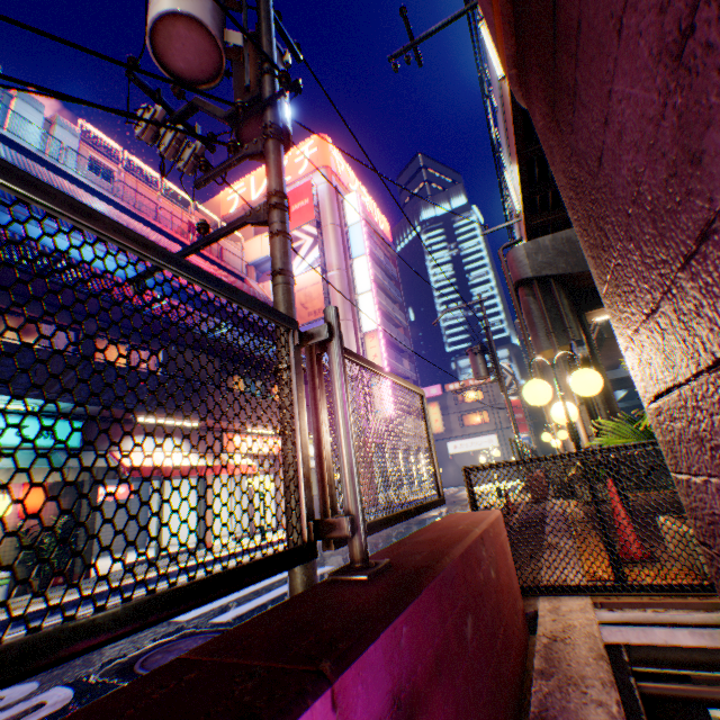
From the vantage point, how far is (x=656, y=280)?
1606mm

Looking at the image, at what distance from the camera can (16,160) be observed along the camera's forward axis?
13.3 meters

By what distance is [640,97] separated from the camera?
51.0 inches

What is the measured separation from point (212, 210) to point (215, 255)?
61.1 feet

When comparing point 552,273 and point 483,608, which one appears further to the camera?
point 552,273

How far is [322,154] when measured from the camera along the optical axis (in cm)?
3309

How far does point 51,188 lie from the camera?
1.00 metres

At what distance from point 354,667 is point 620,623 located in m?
3.50

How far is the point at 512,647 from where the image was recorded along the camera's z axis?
2328 millimetres

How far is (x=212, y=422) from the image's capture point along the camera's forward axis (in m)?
12.9

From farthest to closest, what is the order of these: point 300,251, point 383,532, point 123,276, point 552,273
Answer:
point 300,251
point 123,276
point 552,273
point 383,532

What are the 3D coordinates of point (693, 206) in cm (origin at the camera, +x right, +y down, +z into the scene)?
(108, -50, 117)

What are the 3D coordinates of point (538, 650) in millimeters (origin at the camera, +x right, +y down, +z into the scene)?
(1141, 1860, 2303)

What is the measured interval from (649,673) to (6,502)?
385 inches

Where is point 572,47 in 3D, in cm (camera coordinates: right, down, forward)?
(105, -155, 179)

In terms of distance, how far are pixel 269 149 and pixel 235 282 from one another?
66.3ft

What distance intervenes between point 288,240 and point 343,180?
117 feet

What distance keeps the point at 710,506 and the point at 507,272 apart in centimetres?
1450

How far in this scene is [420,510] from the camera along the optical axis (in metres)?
2.90

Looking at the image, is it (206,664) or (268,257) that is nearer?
(206,664)

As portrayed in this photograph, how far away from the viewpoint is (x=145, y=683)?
0.83 meters

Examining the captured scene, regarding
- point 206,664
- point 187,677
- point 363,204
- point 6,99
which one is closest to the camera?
point 187,677

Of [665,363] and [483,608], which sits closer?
[665,363]
